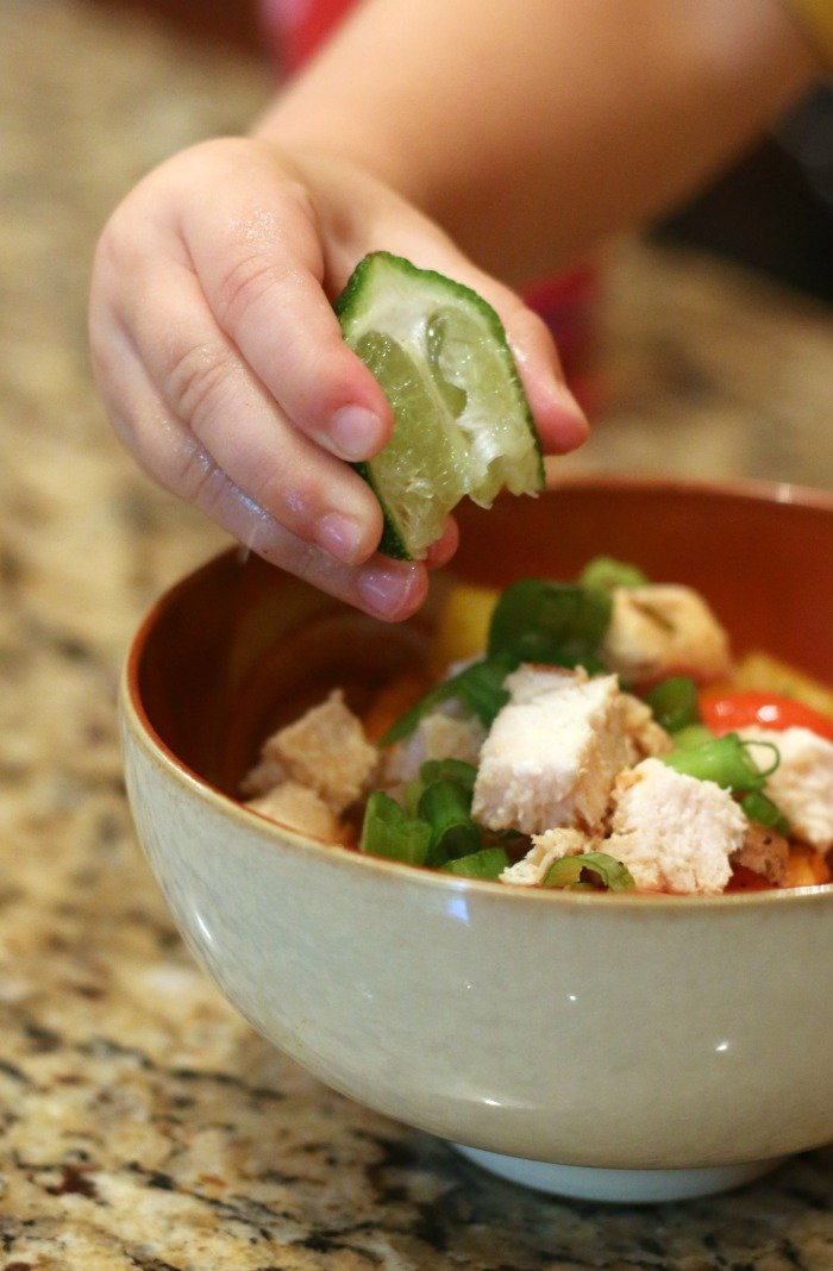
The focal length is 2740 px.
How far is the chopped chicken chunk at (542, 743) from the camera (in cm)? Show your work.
Endpoints: (531, 670), (531, 836)
True span ≈ 2.4 cm
Apparent span = 836 − 670 = 166 px
Depth = focal length × true span ÷ apparent span = 2740 × 2.4 ÷ 166 = 39.6 cm
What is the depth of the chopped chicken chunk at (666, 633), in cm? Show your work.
Endpoints: (603, 646), (730, 646)
True span ≈ 2.1 cm
Apparent span = 730 − 603 = 127 px
Depth = focal length × true span ÷ apparent span = 2740 × 2.1 ÷ 127 = 45.3 cm
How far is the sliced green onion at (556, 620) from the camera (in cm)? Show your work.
Endpoints: (489, 625), (608, 624)
True span ≈ 2.0 cm
Apparent span = √((608 − 489)² + (625 − 624)²) = 119 px
Depth = focal length × true span ÷ apparent span = 2740 × 2.0 ÷ 119 = 46.1 cm
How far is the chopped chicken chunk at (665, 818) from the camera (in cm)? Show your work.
Endpoints: (610, 826), (748, 826)
True span ≈ 2.0 cm
Apparent span = 748 − 610 = 138 px
Depth = focal length × true span ÷ apparent span = 2740 × 2.0 ÷ 138 = 39.7 cm
